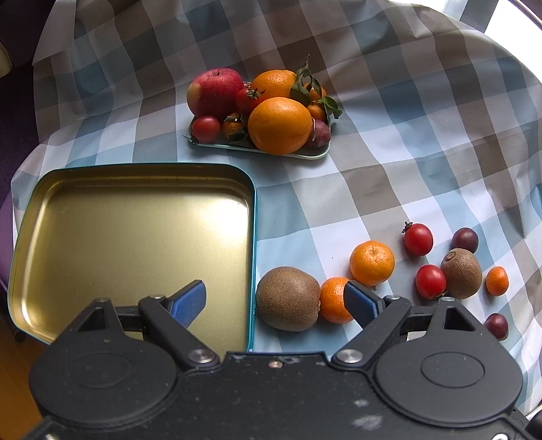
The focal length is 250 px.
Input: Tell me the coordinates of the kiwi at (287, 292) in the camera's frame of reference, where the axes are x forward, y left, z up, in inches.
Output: (7.6, -0.3, -2.2)
